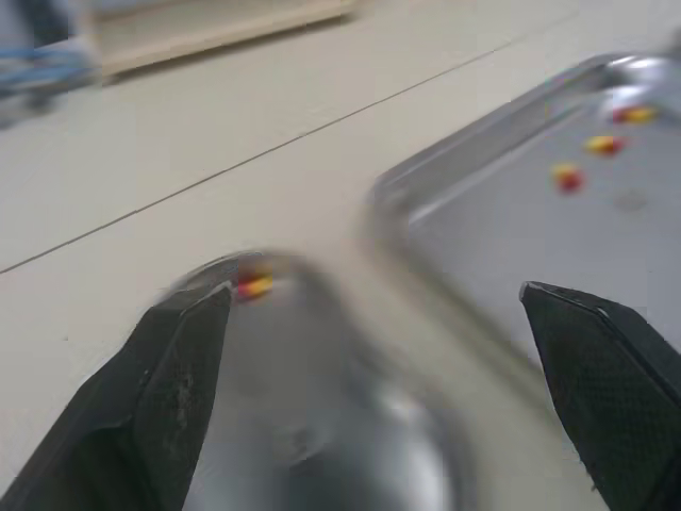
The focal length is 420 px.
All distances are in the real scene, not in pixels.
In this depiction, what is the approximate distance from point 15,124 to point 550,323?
0.496m

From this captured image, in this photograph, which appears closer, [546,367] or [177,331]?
[177,331]

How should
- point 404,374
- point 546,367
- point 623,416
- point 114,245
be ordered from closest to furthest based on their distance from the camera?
point 623,416 < point 546,367 < point 404,374 < point 114,245

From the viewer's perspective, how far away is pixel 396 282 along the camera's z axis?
0.783 ft

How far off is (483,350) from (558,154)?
184 millimetres

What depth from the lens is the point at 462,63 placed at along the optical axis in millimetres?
426

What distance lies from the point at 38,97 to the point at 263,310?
38.4 cm

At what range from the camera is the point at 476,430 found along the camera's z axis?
0.179 m

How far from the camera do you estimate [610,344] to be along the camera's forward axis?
2.74 inches

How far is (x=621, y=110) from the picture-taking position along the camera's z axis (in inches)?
13.55

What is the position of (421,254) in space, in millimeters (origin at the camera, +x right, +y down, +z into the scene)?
(42, -1, 221)

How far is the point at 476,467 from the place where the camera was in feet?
0.555

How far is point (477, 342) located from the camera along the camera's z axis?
0.208 m

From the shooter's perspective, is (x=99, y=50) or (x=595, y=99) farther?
(x=99, y=50)

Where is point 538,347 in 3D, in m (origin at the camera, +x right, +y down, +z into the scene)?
(0.044, 0.021, 0.094)

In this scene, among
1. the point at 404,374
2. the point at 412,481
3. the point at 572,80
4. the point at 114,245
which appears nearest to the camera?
the point at 412,481

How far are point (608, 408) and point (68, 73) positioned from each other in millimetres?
551

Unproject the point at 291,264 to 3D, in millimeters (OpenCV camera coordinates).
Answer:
(-27, 4, 224)

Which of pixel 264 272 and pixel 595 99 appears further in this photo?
pixel 595 99

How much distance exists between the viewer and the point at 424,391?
0.193 meters

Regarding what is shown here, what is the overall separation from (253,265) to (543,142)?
0.793ft

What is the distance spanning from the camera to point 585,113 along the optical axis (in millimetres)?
345

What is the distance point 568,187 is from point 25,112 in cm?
49.8
